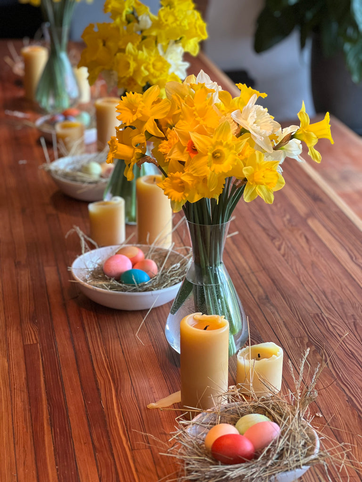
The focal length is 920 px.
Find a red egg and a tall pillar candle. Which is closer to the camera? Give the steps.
Red egg: pixel (233, 449), depth ≈ 114.3 cm
Tall pillar candle: pixel (203, 360), depth ≈ 127.8 cm
Comparison: 114.3 < 127.8
Closer: red egg
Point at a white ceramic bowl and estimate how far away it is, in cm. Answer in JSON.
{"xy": [119, 296], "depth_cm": 152.9}
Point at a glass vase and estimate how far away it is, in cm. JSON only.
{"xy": [208, 287], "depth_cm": 137.3}
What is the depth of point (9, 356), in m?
1.451
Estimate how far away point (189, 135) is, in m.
1.233
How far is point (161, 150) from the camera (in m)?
1.261
